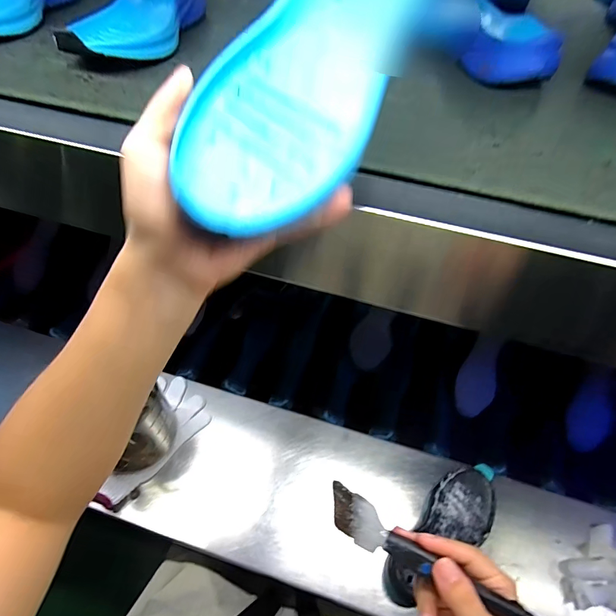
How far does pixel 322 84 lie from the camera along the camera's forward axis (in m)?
0.242

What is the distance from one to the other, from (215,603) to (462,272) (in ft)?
2.149

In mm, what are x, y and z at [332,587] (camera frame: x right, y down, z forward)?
(32, 372, 451)

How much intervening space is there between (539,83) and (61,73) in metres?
0.500

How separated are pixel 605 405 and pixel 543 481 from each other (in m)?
0.200

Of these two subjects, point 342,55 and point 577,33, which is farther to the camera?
point 577,33

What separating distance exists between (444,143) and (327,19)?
155 mm

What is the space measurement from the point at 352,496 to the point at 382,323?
476mm

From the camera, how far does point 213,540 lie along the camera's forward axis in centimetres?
50.7

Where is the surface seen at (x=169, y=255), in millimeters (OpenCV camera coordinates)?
(-76, -26, 208)

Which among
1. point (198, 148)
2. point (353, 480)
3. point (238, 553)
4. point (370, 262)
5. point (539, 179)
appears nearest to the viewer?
point (198, 148)

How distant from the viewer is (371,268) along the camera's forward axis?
73.5cm

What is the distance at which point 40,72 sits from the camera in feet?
1.340

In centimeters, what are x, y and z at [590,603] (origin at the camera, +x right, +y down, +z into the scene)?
(36.6, 38.6, 45.2)

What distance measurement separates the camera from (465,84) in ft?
1.435

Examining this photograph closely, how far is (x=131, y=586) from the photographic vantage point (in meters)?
0.492

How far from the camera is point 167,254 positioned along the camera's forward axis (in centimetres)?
20.8

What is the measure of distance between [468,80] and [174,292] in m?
0.402

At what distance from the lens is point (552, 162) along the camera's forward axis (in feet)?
1.128

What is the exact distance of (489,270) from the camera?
0.685m

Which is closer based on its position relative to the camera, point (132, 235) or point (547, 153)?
point (132, 235)

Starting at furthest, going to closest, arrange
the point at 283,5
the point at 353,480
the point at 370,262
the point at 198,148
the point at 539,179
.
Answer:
the point at 370,262, the point at 353,480, the point at 539,179, the point at 283,5, the point at 198,148

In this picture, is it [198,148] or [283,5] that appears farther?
[283,5]
